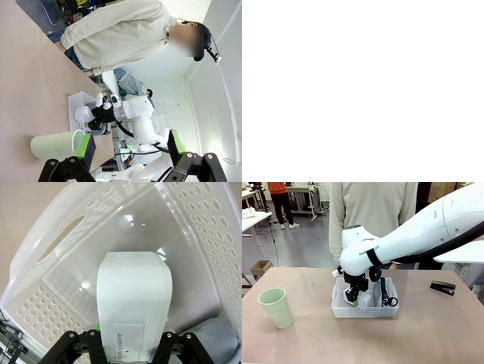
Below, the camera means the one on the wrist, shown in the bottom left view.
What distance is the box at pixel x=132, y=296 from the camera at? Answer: 8.0 cm.
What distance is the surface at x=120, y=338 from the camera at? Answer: 9.2 cm.
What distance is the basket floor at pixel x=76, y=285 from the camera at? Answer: 17.1 cm.
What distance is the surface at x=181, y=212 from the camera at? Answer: 12.1 cm.
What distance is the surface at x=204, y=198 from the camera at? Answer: 7.0 cm.
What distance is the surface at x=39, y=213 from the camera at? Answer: 13.3 cm.
